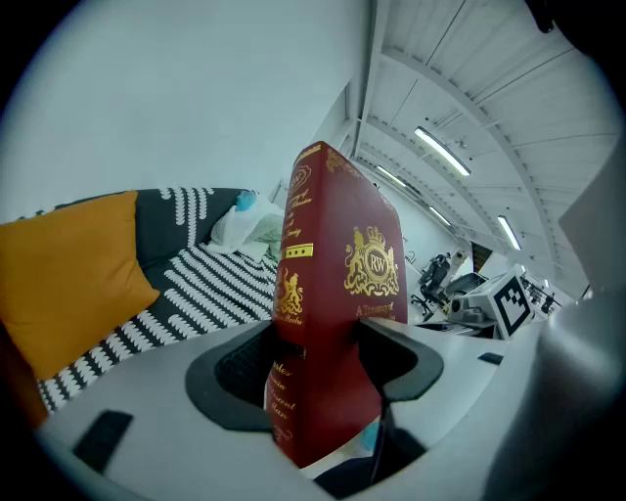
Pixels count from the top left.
Prompt: Find the distance between the surface at column 222, row 237 and the camera. Round it. Use a full sentence.
Response: The surface at column 222, row 237 lies at roughly 75 cm from the camera.

Prompt: How much distance separates the camera from the surface at column 252, row 363? Round it. Use a full sentence.
Response: From where the picture was taken, the surface at column 252, row 363 is about 8 cm away.

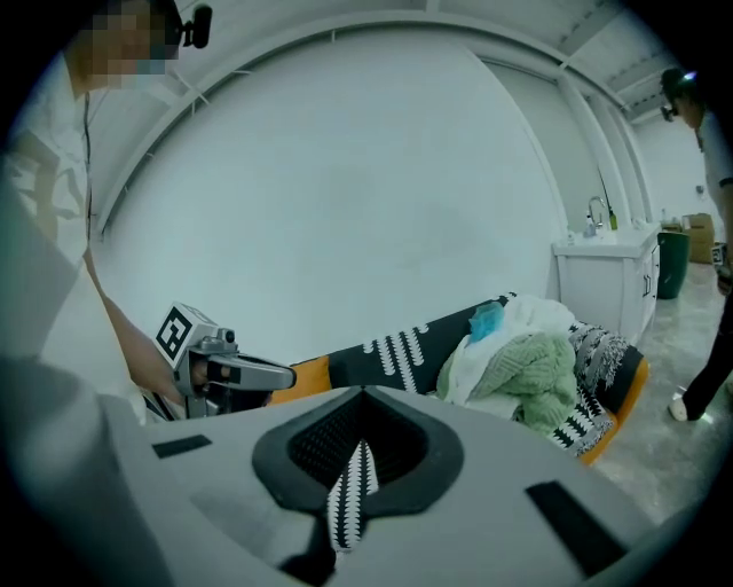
Prompt: Find the distance between the surface at column 235, row 235 and the camera. Round it. Use a full sentence.
Response: The surface at column 235, row 235 lies at roughly 72 cm from the camera.

Prompt: How much distance separates the camera from the surface at column 325, row 204? Round it. Use a full sentence.
Response: From where the picture was taken, the surface at column 325, row 204 is about 70 cm away.

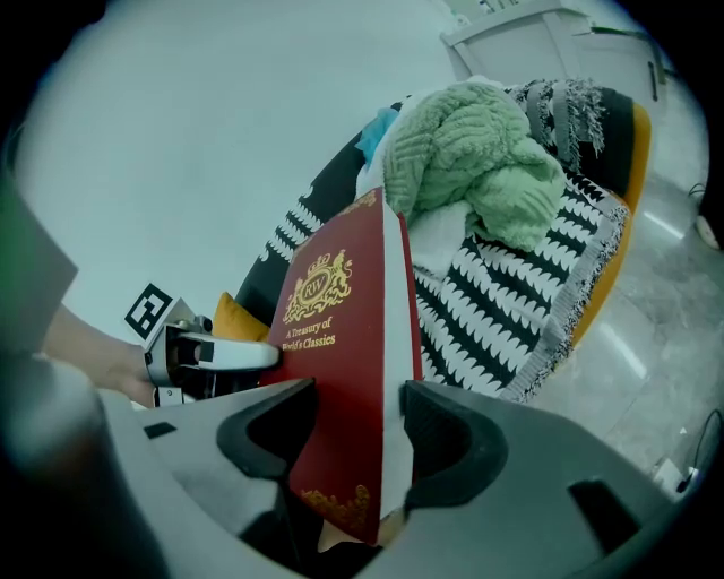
Prompt: Find the distance between the surface at column 316, row 278 and the camera. Round it. Use a full sentence.
Response: The surface at column 316, row 278 lies at roughly 13 cm from the camera.

Prompt: How much distance separates the camera from the surface at column 481, row 232? Round it. Use a full sentence.
Response: From where the picture was taken, the surface at column 481, row 232 is about 28 cm away.

